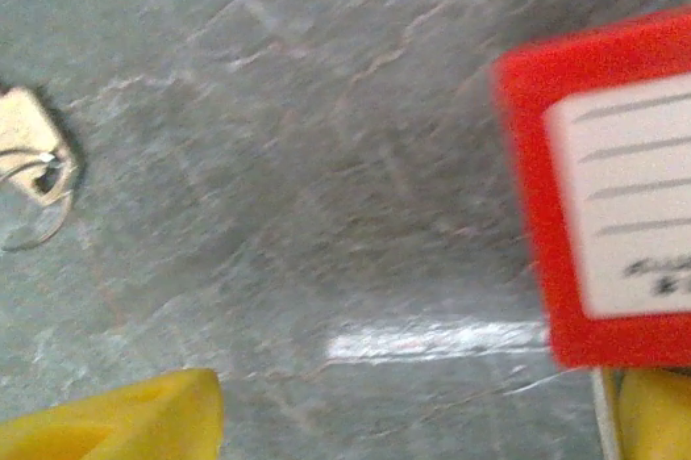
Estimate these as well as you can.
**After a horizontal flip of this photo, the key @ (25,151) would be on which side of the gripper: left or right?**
right

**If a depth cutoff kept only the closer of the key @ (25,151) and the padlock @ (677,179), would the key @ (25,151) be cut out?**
yes

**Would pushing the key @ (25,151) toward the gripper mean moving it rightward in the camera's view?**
yes

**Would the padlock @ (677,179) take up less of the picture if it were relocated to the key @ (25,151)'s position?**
yes

